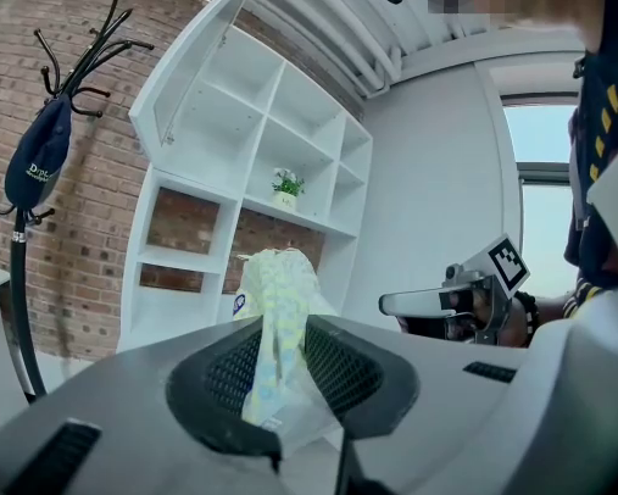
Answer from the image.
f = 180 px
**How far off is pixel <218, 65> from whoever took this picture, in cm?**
55.9 centimetres

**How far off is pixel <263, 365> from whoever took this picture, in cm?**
10.2 centimetres

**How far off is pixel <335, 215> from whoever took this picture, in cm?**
114.9 centimetres

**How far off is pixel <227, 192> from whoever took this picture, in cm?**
52.8 centimetres

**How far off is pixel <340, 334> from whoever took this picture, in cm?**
8.9 centimetres

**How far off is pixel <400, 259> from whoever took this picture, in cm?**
116.5 centimetres

